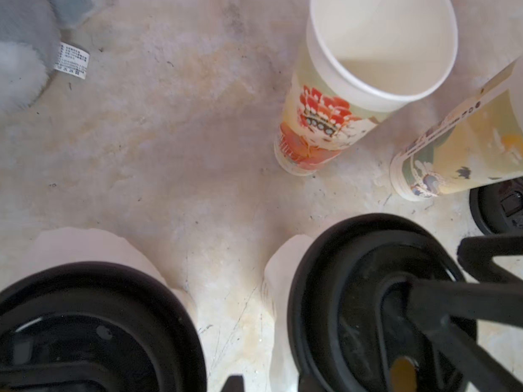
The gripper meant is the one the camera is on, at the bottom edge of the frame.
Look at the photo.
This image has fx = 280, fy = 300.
1. left or right of the gripper, the black lid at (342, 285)?
right
2. Let me know the depth of the black lid. A rough figure will do.
0.11 meters
3. in gripper-cam coordinates, is the black lid an up move or a down move?
up
